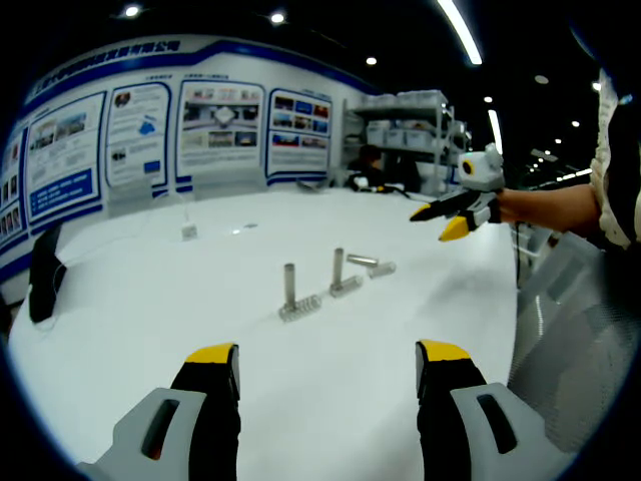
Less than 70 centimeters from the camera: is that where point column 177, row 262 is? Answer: yes
